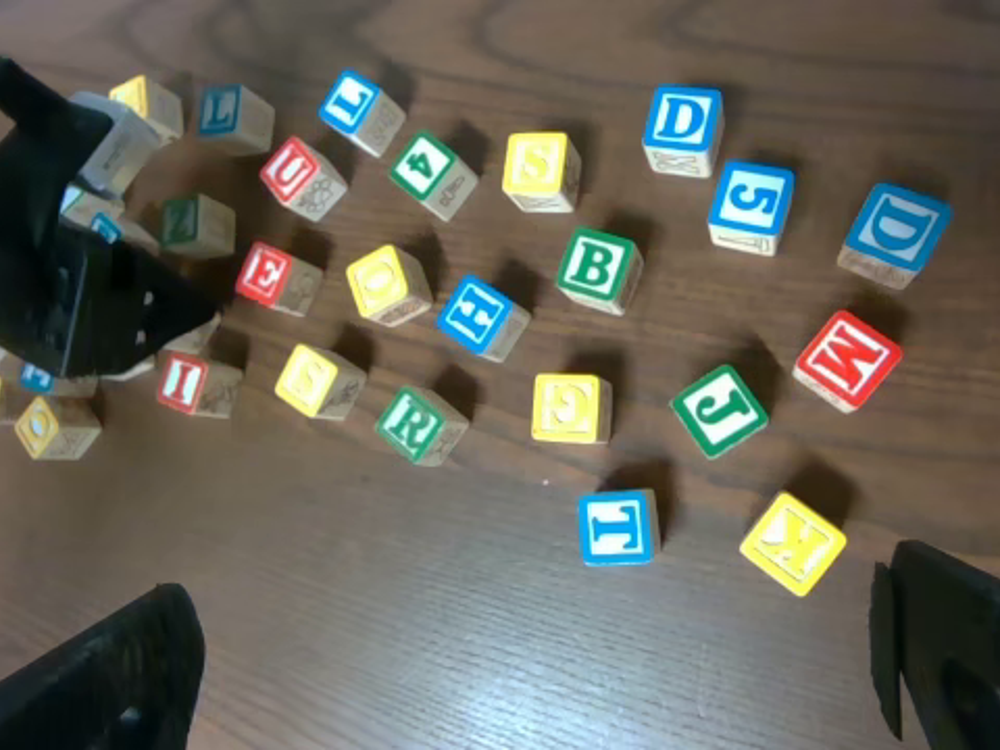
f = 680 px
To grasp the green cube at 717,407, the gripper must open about 3 cm.
